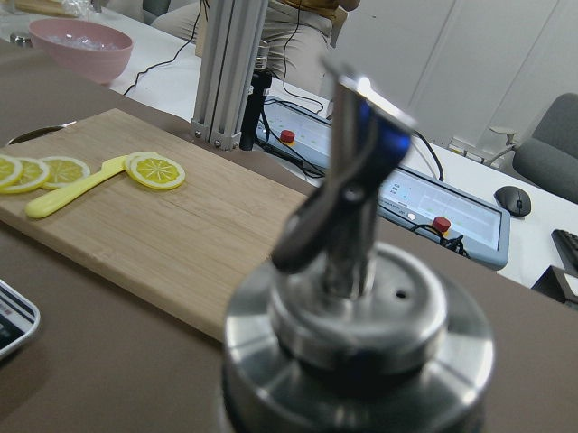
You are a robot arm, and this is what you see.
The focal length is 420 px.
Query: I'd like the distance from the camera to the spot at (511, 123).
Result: 214.3 centimeters
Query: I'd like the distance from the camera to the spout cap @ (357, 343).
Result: 15.5 centimeters
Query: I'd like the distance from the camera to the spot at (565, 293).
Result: 60.0 centimeters
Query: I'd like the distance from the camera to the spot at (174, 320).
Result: 34.0 centimeters
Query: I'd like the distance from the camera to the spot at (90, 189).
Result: 41.7 centimeters
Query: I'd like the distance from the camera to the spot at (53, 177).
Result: 41.2 centimeters
